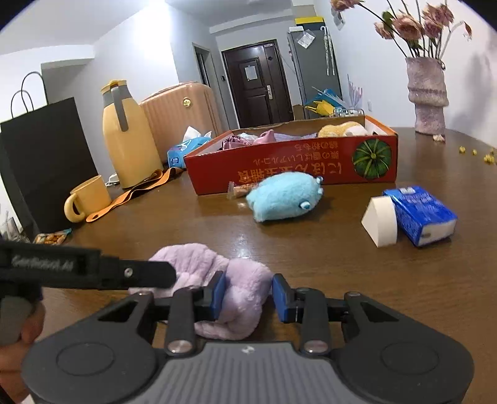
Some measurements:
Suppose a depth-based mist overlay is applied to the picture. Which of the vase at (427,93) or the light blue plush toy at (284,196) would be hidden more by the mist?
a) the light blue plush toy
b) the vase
b
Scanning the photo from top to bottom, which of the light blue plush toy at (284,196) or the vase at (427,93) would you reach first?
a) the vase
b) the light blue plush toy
a
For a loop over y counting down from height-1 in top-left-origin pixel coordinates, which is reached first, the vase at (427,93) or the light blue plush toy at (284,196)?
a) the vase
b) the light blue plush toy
b
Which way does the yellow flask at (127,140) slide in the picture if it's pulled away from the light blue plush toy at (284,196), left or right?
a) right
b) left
b
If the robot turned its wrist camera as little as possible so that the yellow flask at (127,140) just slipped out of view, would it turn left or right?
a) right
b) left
a
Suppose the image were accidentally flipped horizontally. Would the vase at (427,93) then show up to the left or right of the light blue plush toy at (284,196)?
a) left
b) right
a
